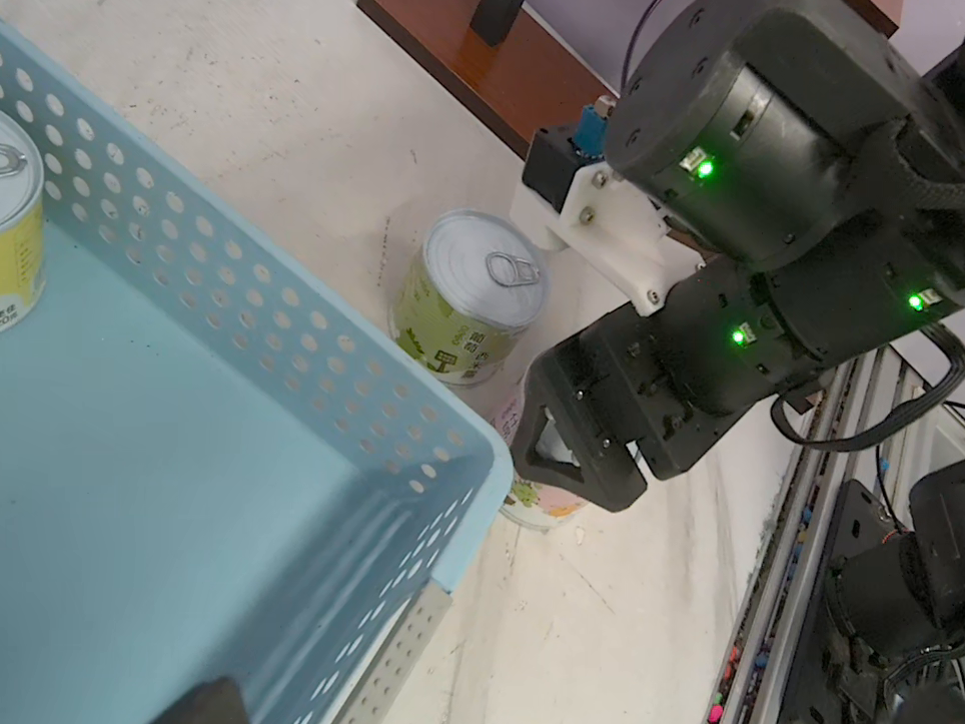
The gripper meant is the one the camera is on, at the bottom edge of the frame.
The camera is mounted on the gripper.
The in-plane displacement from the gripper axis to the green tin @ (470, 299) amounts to 6 cm left and 5 cm down.
